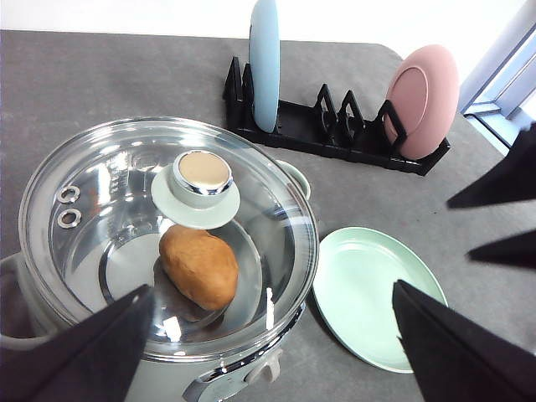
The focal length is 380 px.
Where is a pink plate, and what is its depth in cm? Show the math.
Location: (424, 100)
Endpoints: (422, 47), (422, 157)
Apparent size = 157 - 47 = 110 px
Physical size ≈ 18.9 cm
Depth = focal length × physical size / apparent size = 380 × 18.9 / 110 = 65.3 cm
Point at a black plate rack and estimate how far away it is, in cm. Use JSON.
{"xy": [334, 134], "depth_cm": 70.7}
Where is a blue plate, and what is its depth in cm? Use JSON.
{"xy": [264, 59], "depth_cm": 51.3}
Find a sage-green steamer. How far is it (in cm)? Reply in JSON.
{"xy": [168, 252], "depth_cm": 35.4}
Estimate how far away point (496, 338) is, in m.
0.09
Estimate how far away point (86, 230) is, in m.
0.36
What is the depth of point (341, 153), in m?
0.69
